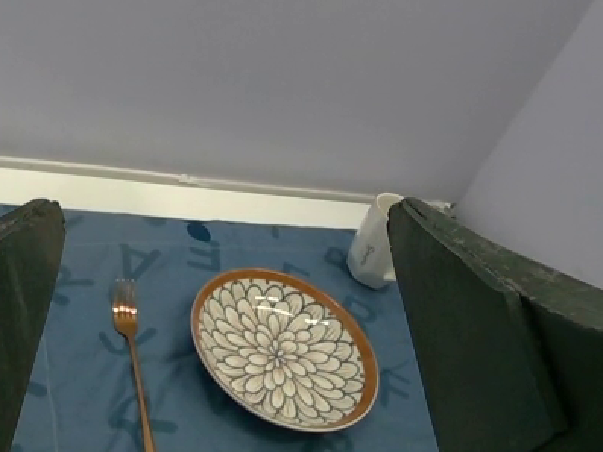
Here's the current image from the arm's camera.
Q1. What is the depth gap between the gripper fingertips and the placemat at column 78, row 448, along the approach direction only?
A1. Roughly 0.025 metres.

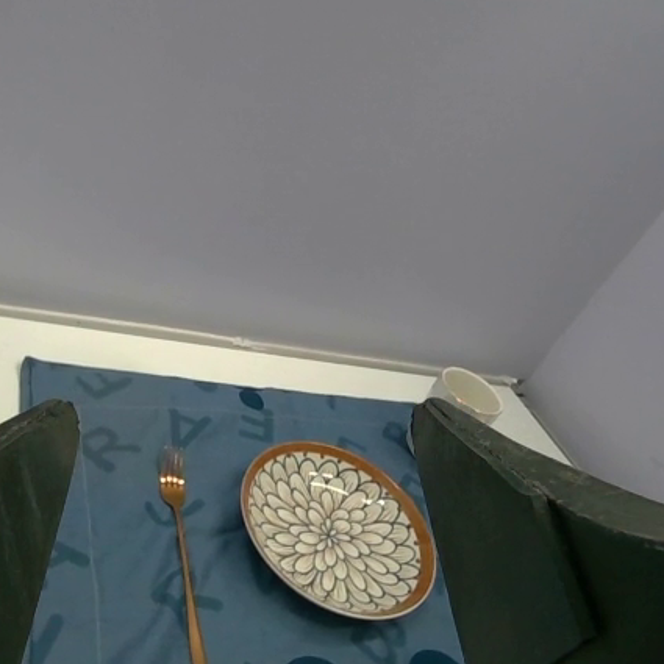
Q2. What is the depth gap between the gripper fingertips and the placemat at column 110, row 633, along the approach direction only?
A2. Roughly 0.036 metres.

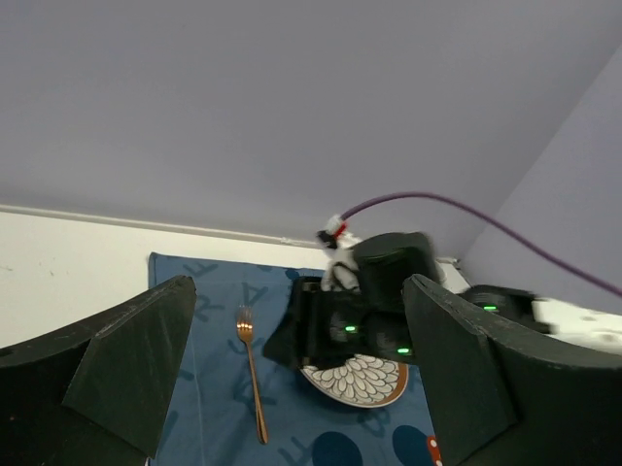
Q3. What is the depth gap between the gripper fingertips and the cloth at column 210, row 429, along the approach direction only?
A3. Roughly 0.025 metres.

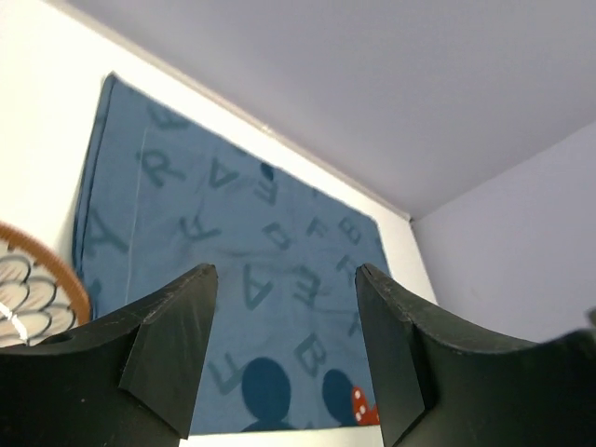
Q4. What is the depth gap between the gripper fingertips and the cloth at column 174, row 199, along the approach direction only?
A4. Roughly 0.220 metres.

